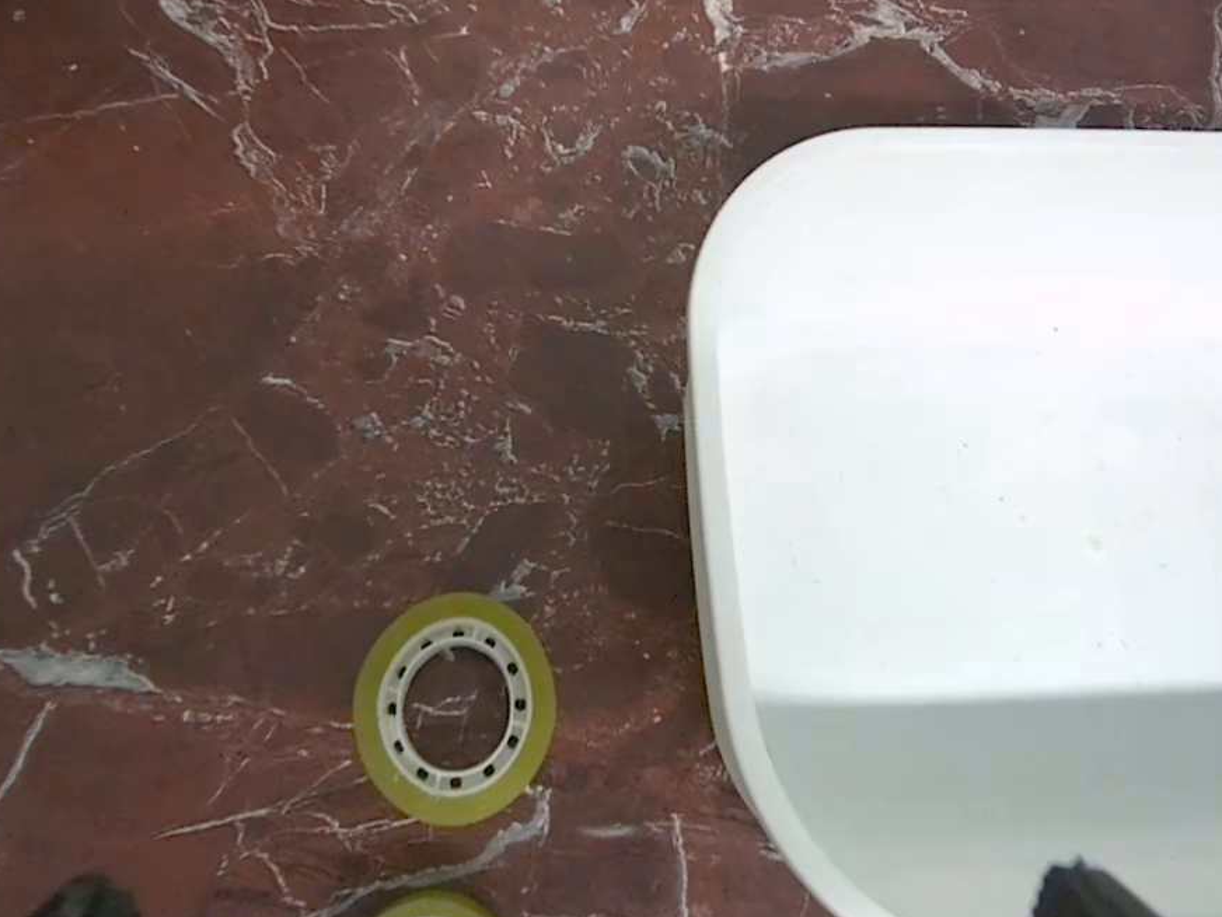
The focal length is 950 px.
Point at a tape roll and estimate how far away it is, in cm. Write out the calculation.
Pixel: (442, 792)
Edge pixels: (353, 709), (554, 709)
Span in the image = 554 − 353 = 201 px
Actual span ≈ 4.5 cm
Distance from the camera = focal length × actual span / span in the image = 950 × 4.5 / 201 = 21.3 cm
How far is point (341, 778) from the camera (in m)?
0.224
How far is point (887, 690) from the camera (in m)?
0.240
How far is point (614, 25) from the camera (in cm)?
30.6
